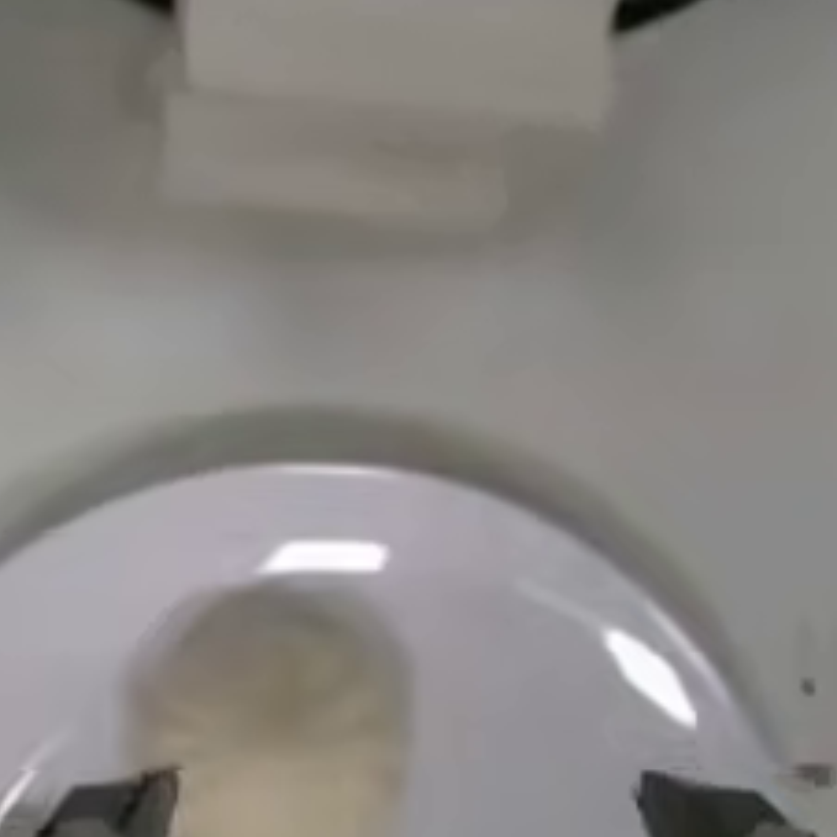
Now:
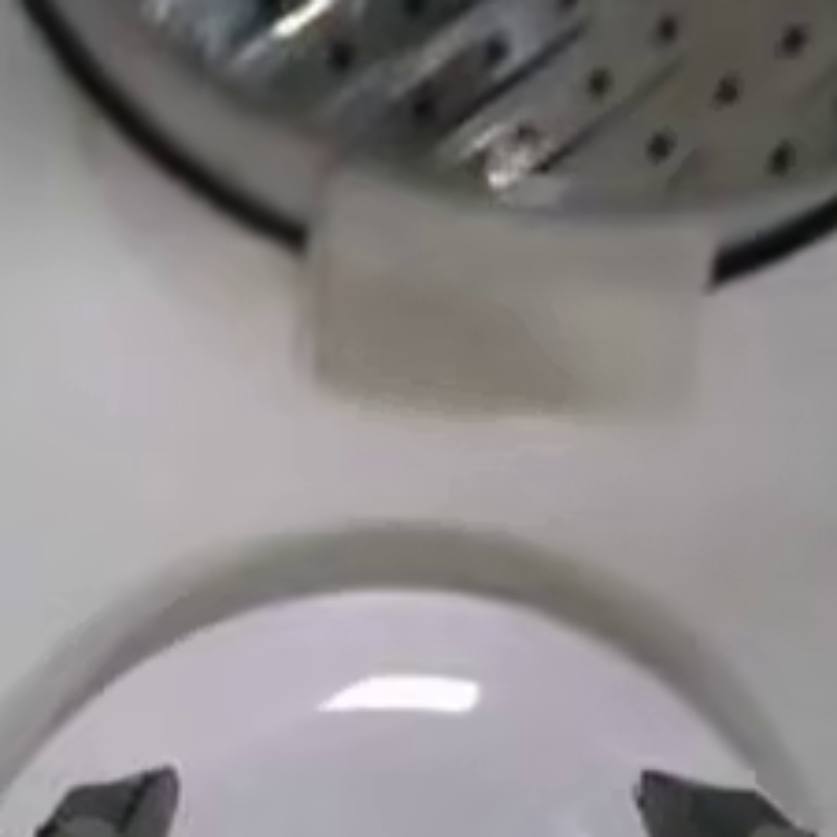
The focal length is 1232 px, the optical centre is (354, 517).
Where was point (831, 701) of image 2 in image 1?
[755, 562]
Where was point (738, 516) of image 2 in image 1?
[638, 374]
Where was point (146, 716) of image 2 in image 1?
out of view
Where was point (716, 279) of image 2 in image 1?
[620, 22]
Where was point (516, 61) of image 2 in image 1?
out of view
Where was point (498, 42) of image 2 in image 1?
out of view
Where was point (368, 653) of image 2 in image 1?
[250, 536]
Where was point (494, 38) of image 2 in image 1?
out of view
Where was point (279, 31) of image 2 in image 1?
out of view
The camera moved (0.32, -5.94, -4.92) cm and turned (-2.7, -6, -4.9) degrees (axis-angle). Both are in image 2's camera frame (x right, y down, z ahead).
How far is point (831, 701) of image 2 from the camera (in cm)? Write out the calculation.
Match in image 1: (755, 562)
Lens distortion: small
Without the rotation = (755, 562) rotated by (2.7, 6, 4.9) degrees = (899, 546)
Parallax in y = 546 - 701 = -155 px
Pixels from centre = 546 - 517 = 29 px
Depth = (focal length · move down - pixels from centre · move ahead) / parallax = (1232 · (-5.94) - 29 · (-4.92)) / (-155) = (-7318.08 - (-142.68)) / (-155) = -7175.4 / (-155) = 46.3 cm
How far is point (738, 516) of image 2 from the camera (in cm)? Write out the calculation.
Match in image 1: (638, 374)
Lens distortion: small
Without the rotation = (638, 374) rotated by (2.7, 6, 4.9) degrees = (794, 341)
Parallax in y = 341 - 516 = -175 px
Pixels from centre = 341 - 517 = -176 px
Depth = (focal length · move down - pixels from centre · move ahead) / parallax = (1232 · (-5.94) - (-176) · (-4.92)) / (-175) = (-7318.08 - 865.92) / (-175) = -8184 / (-175) = 46.8 cm
